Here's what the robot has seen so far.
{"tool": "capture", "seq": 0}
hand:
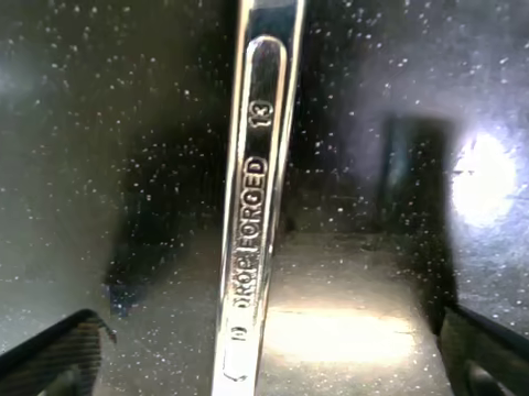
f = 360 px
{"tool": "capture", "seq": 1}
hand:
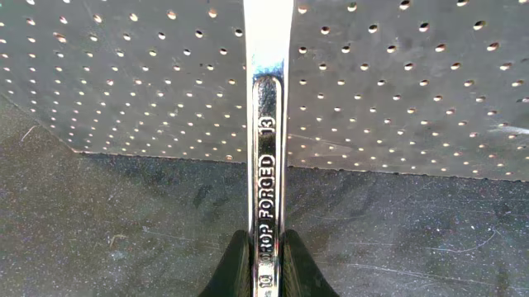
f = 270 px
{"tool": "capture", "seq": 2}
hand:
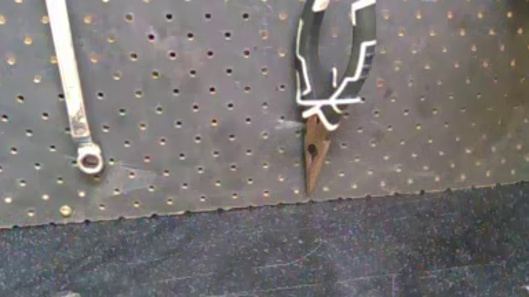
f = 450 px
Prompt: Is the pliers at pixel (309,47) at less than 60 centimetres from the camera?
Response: yes

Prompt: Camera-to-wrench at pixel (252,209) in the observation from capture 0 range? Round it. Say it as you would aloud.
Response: eight centimetres

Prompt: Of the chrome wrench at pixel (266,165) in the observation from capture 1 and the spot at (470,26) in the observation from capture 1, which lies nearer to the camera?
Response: the chrome wrench at pixel (266,165) in the observation from capture 1

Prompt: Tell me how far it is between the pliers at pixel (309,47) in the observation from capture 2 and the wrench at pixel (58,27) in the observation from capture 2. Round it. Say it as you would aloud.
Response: sixteen centimetres

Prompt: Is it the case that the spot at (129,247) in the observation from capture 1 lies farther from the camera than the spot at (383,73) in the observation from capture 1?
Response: yes

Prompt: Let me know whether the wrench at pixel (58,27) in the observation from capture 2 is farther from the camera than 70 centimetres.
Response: no

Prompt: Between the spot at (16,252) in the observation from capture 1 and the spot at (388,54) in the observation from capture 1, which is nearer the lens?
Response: the spot at (388,54) in the observation from capture 1

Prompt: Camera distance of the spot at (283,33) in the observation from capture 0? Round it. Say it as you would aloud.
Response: seven centimetres

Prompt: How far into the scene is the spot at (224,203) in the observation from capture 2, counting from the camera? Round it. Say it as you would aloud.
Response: thirty-seven centimetres

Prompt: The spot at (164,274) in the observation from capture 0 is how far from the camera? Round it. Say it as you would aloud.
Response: ten centimetres

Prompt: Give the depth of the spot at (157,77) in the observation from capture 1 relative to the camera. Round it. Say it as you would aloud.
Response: twenty-one centimetres

